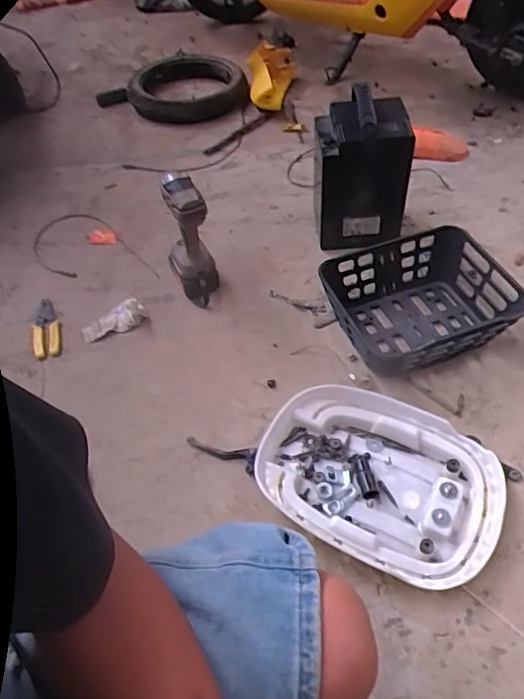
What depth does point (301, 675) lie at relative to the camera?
40.1 cm

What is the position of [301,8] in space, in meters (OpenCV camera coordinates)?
(0.107, -0.915, 1.480)

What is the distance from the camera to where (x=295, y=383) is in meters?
1.013

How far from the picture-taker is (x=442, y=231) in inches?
43.03

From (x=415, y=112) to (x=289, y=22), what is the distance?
0.485 m

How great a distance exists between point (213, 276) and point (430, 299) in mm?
447

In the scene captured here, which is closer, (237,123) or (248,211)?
(248,211)

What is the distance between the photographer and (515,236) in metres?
1.279

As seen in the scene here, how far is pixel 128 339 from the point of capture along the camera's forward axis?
3.516 ft

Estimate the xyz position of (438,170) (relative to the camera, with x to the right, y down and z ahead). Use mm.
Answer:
(444, -452, 1390)

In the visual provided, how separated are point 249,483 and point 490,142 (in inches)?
46.85

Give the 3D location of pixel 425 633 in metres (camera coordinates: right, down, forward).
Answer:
(0.218, 0.380, 0.738)

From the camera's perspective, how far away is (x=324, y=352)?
1045 millimetres

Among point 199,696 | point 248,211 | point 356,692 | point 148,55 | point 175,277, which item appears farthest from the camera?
point 148,55

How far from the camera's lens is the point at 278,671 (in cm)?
40.1

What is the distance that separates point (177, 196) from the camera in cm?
93.4

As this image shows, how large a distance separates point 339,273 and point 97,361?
49.6 centimetres

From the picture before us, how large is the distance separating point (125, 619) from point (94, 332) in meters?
0.791

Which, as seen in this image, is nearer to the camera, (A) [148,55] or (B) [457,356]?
(B) [457,356]

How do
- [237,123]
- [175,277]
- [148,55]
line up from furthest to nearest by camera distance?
[148,55] → [237,123] → [175,277]

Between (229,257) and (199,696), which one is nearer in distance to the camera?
(199,696)

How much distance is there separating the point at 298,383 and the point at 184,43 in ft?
4.181

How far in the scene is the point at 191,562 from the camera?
1.509 feet
